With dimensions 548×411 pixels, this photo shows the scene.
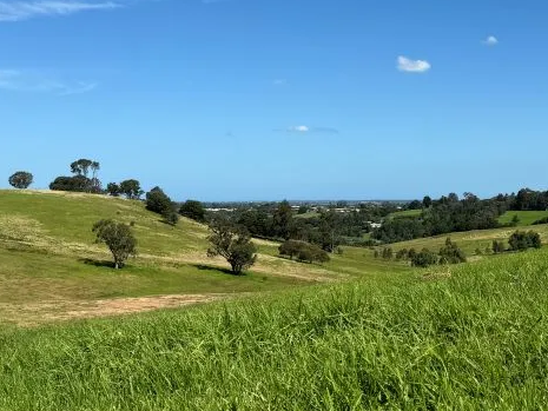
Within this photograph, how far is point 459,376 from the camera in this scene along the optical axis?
16.2 feet

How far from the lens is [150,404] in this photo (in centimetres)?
650

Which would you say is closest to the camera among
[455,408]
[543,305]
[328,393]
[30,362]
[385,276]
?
[455,408]

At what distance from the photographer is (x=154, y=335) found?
34.9ft

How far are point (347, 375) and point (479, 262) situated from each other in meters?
11.3

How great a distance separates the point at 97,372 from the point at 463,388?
585 cm

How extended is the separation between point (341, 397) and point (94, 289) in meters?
80.8

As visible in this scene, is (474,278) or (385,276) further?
(385,276)

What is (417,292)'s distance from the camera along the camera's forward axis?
955 cm

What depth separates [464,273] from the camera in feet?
41.0

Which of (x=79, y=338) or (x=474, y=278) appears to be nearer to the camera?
(x=474, y=278)

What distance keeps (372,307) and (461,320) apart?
7.23 feet

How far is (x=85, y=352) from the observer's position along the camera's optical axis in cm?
1123

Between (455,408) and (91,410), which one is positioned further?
(91,410)

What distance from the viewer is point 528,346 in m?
5.22

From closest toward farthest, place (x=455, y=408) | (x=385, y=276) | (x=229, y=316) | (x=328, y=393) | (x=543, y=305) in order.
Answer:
(x=455, y=408)
(x=328, y=393)
(x=543, y=305)
(x=229, y=316)
(x=385, y=276)

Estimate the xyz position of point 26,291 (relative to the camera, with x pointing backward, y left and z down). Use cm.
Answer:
(-7840, 2546, 885)

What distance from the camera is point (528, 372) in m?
4.71

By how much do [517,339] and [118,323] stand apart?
10043mm

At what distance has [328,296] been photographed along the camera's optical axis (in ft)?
35.2

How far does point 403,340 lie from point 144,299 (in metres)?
39.2

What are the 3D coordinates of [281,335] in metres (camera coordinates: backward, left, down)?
(-8.50, -0.12, 1.55)

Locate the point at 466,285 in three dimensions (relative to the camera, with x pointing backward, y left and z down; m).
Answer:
(-9.82, -2.81, 1.17)
